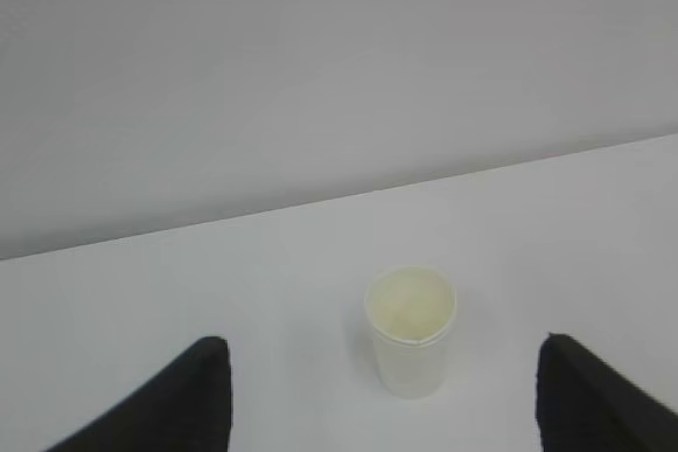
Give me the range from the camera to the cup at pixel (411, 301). 463mm, roughly.
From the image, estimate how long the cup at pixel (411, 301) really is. 102mm end to end.
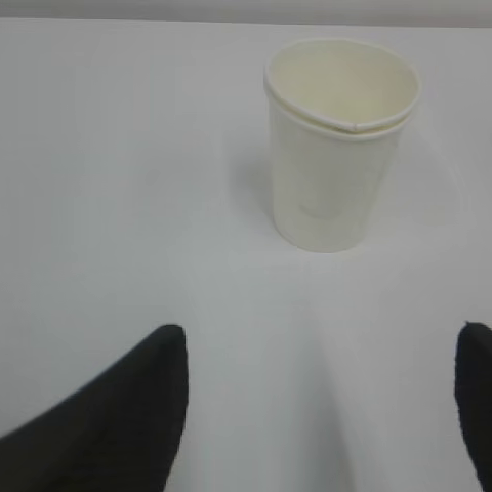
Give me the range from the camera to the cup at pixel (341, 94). 258mm, roughly.
